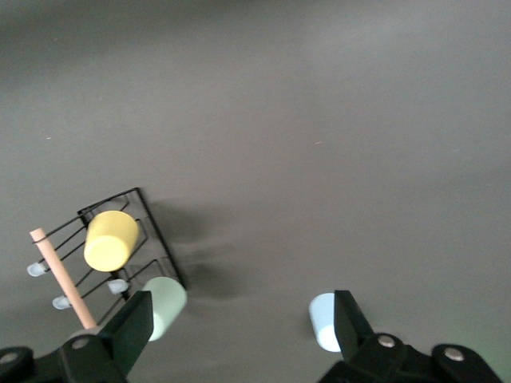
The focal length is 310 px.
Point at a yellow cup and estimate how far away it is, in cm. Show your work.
Pixel: (112, 231)
Opposite edges: (87, 233), (132, 248)
Apparent size = √((132 − 87)² + (248 − 233)²) = 47 px
True size ≈ 6.8 cm
Distance = focal length × true size / apparent size = 310 × 6.8 / 47 = 44.9 cm
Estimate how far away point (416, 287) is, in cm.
58.3
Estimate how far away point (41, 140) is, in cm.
55.5
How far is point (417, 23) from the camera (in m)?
0.46
